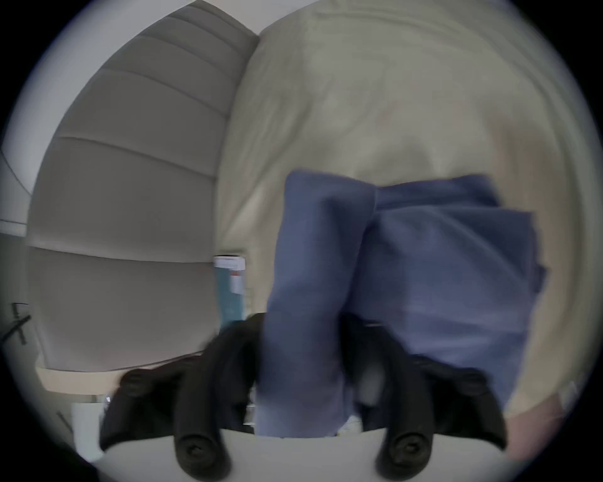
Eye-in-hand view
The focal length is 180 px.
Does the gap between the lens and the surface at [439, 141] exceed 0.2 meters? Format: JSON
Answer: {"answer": false}
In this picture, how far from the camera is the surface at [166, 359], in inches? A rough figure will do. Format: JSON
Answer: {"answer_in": 8}
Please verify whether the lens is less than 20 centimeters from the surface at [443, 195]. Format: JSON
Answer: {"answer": true}
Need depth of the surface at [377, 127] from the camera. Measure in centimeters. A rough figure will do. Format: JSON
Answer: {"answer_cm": 15}
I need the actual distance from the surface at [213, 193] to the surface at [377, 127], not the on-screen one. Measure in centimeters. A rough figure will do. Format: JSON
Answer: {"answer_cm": 29}
